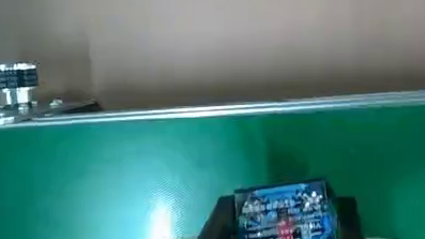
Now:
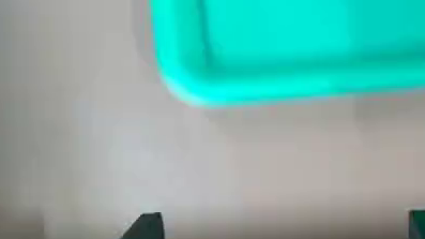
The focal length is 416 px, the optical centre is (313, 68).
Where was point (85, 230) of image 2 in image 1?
[139, 58]
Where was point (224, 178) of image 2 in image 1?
out of view
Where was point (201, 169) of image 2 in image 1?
out of view
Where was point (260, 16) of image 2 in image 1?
out of view
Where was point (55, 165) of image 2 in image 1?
out of view
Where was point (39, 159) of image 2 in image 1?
out of view
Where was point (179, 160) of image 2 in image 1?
out of view
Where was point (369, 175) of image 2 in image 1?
out of view
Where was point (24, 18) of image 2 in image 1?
out of view
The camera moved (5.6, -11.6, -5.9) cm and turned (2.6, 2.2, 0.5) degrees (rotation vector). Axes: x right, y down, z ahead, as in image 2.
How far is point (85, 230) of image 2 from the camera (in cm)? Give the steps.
Match in image 1: (139, 58)
Lens distortion: small
Corrected for the turn = (139, 58) rotated by (-2.6, -2.2, -0.5) degrees = (120, 78)
Parallax in y = 78 - 230 = -152 px
Pixels from centre = 78 - 68 = 10 px
Depth = (focal length · move down - pixels from centre · move ahead) / parallax = (416 · (-11.6) - 10 · (-5.9)) / (-152) = (-4825.6 - (-59)) / (-152) = -4766.6 / (-152) = 31.4 cm
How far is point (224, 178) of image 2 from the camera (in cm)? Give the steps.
Match in image 1: out of view, so can't triangulate
Estimated depth ≈ 30.9 cm
